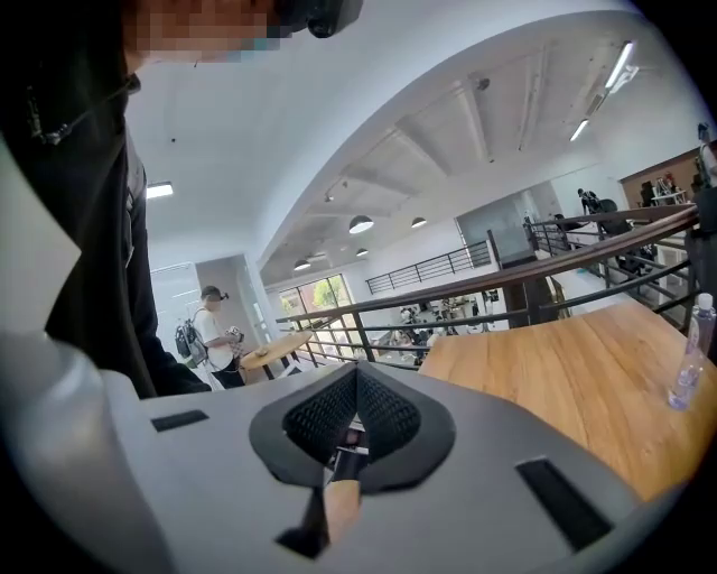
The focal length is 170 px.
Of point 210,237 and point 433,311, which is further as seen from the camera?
point 433,311

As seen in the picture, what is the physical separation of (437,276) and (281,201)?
5.206 metres

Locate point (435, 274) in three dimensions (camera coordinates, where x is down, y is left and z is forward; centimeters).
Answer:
(-29.4, -260.0, 549.3)

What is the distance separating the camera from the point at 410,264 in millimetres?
5825

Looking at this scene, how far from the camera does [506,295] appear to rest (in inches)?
114.82

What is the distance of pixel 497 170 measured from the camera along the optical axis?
353.6 centimetres

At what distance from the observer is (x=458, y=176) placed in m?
4.294

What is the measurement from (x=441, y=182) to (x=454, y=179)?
40.0cm

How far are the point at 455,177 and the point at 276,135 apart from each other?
16.742 ft

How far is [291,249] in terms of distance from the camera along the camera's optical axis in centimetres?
534.9

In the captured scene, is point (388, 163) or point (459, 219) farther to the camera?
point (459, 219)

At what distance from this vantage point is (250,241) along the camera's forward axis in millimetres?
2640

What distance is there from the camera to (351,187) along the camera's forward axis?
3.896 m

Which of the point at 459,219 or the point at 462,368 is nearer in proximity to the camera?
the point at 462,368

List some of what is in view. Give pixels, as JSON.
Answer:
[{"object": "clear water bottle", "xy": [686, 360]}, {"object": "backpack", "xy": [186, 342]}]

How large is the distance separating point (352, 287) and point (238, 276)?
4044 millimetres

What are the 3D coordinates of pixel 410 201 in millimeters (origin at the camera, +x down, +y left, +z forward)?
(-2832, -1787, 5421)

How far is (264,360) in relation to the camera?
1.444 meters
